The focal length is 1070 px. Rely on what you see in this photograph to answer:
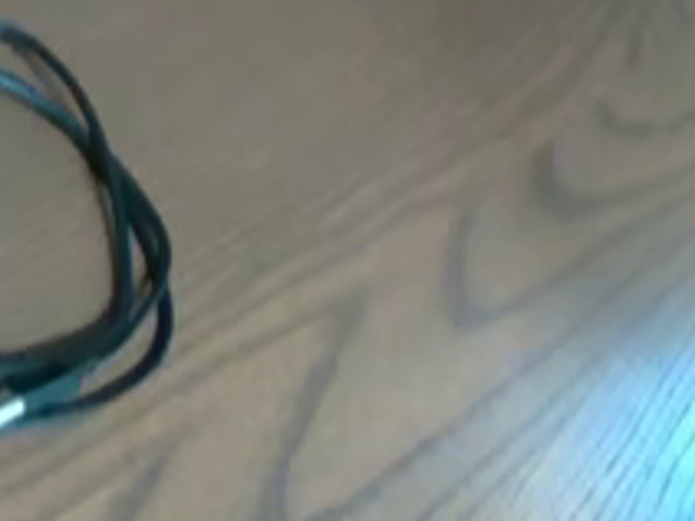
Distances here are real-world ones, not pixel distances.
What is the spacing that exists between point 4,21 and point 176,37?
73 millimetres

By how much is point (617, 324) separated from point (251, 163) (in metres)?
0.20

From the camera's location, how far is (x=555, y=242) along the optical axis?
0.51 metres

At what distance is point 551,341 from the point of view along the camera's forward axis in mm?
486

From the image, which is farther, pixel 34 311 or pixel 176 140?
pixel 176 140

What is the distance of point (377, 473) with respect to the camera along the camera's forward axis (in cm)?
39.7

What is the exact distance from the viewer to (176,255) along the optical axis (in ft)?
1.24

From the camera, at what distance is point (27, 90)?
1.183ft

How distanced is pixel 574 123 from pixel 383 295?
0.18 metres

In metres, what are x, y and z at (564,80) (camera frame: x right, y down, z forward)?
(0.105, -0.089, 0.569)

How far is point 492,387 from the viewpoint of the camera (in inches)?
17.85

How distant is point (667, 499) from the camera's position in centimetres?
49.4

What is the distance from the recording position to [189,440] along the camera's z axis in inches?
13.88

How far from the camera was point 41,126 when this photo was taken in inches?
14.30

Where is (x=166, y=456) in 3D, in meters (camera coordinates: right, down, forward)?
(-0.059, 0.064, 0.345)

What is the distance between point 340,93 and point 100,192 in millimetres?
134

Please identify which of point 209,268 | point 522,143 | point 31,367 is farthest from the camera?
point 522,143

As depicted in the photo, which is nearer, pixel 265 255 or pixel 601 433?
pixel 265 255

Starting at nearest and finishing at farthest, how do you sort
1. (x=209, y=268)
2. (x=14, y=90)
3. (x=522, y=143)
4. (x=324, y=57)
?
(x=14, y=90) < (x=209, y=268) < (x=324, y=57) < (x=522, y=143)

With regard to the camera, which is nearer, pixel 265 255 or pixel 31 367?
pixel 31 367

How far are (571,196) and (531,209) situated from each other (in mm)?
33

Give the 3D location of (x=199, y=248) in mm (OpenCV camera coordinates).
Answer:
(-54, -4, 386)

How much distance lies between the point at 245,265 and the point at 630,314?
213 mm
